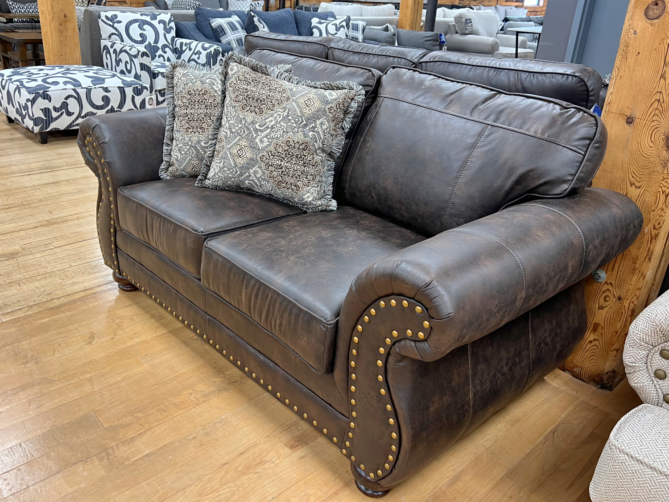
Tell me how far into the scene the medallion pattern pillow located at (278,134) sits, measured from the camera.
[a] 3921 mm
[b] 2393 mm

[b]

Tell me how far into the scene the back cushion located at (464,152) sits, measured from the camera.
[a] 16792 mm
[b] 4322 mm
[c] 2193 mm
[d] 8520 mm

[c]

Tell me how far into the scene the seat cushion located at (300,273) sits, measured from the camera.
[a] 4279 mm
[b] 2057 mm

[b]

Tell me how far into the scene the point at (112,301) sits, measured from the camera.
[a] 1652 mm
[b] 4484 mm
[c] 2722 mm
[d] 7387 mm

[c]

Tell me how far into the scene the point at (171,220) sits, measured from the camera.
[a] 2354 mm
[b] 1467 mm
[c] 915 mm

[a]

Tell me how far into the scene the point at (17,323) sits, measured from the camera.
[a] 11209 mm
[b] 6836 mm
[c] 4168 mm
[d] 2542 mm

[d]

